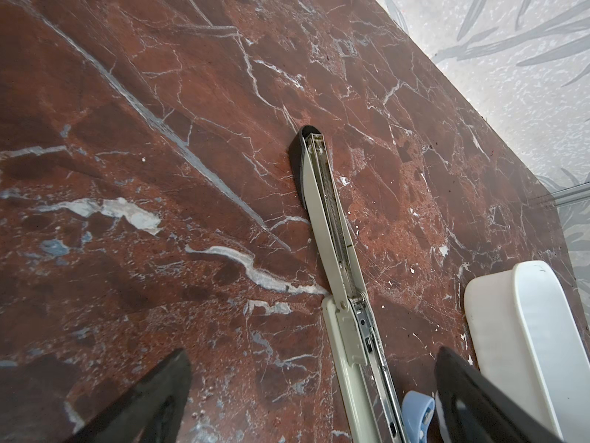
Query: From this vantage point, how far off is the opened blue stapler located at (416, 412)?
Result: From the lens, the opened blue stapler located at (416, 412) is about 18 centimetres away.
Query: How far is the point at (209, 63) from where the picture was taken?
Result: Measured from the camera, the point at (209, 63) is 22 centimetres away.
Query: From the camera, how far is the point at (338, 227)?
Result: By my estimate, the point at (338, 227) is 20 centimetres from the camera.
Query: I want the one farther from the camera, the long beige stapler located at (332, 237) or the point at (543, 115).
Result: Comparing the long beige stapler located at (332, 237) with the point at (543, 115), the object at greater depth is the point at (543, 115).
